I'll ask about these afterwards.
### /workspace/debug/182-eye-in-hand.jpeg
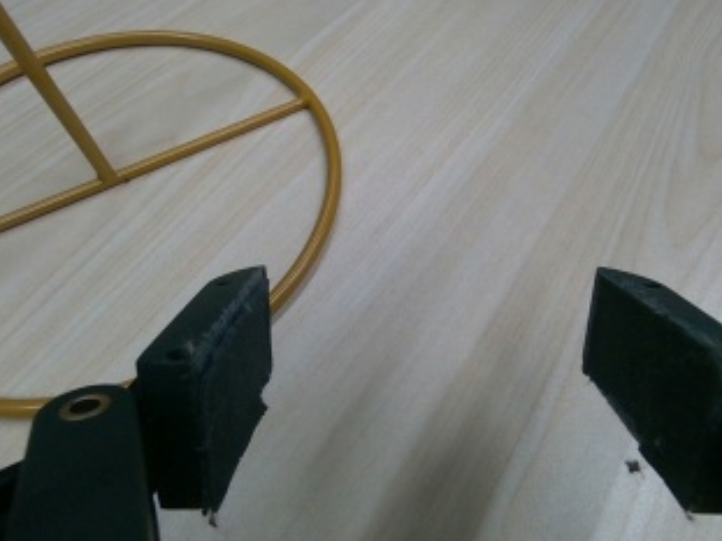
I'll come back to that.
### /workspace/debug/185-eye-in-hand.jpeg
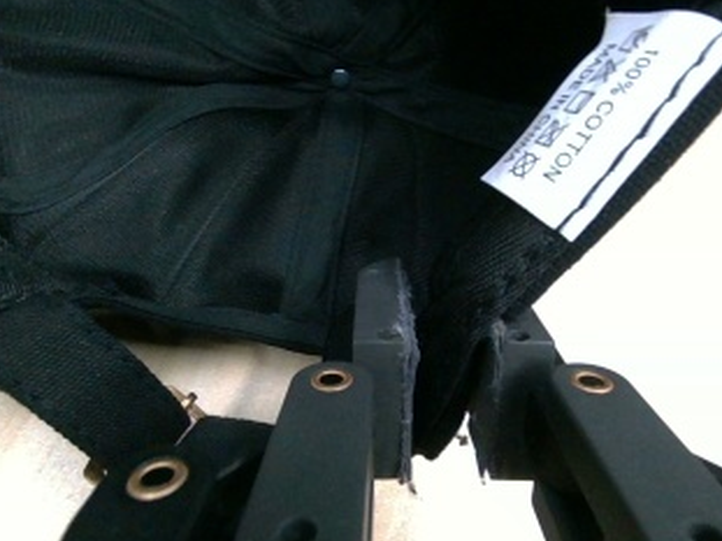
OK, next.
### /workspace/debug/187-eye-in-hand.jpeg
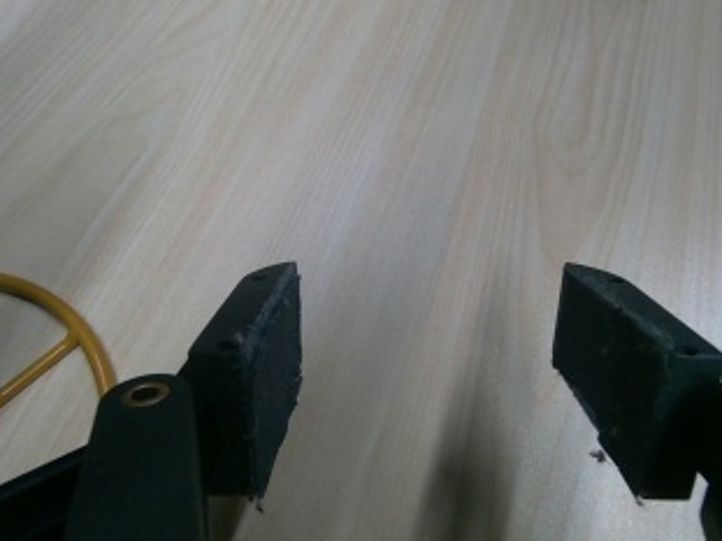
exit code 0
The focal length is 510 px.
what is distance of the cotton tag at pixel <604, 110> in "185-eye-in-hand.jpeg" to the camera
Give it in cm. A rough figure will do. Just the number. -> 7
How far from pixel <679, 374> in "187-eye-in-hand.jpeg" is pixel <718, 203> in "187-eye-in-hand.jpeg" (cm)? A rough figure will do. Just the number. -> 12
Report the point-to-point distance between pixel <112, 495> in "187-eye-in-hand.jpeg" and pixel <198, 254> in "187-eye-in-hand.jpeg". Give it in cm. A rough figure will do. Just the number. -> 13
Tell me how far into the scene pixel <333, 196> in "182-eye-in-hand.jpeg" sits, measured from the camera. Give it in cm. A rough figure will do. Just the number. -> 17
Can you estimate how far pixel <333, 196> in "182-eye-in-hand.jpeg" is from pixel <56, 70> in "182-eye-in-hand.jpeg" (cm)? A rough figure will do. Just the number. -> 13
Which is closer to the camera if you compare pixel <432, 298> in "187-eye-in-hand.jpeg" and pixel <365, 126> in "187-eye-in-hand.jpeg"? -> pixel <432, 298> in "187-eye-in-hand.jpeg"
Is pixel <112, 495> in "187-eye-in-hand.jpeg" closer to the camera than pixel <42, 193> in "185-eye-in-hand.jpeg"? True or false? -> True
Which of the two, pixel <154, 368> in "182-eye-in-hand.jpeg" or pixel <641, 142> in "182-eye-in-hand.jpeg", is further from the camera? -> pixel <641, 142> in "182-eye-in-hand.jpeg"
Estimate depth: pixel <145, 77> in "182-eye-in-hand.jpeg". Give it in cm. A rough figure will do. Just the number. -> 20
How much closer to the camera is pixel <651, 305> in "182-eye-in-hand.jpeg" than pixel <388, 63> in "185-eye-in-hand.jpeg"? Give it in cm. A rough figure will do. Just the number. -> 10
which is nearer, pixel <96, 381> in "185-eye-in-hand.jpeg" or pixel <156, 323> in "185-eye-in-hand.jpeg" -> pixel <96, 381> in "185-eye-in-hand.jpeg"
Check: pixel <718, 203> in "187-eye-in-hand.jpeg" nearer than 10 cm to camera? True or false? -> False
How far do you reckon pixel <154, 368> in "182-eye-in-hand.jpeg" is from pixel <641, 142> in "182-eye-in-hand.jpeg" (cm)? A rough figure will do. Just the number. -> 18
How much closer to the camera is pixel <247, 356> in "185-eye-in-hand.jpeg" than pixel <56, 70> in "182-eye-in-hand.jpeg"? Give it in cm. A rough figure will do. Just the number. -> 9
